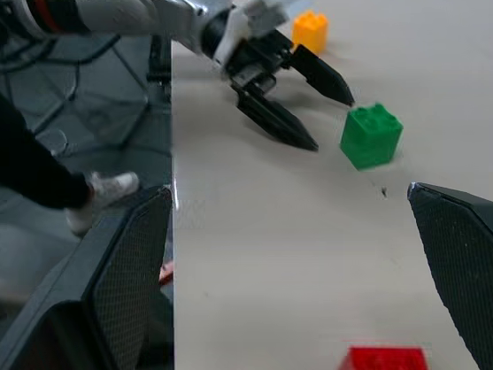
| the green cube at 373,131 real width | 40 millimetres |
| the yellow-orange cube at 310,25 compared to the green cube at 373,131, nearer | the green cube |
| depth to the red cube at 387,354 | 146 millimetres |
